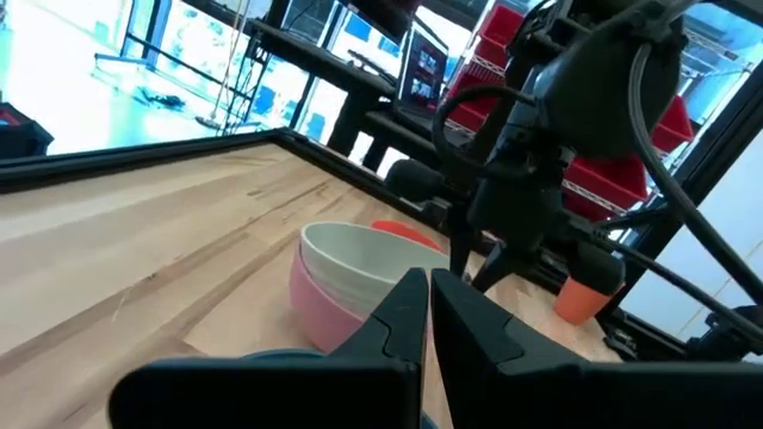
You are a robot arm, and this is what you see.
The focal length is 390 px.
1. By how much should the gripper move forward to bring its tips level with the bowl at [359, 257]?
1: 24.3cm 2: 16.2cm
1: 24.3cm
2. How much lateral travel brings the tool tip in line with the bowl at [359, 257]?
1: left 3.6cm 2: right 3.6cm
1: left 3.6cm
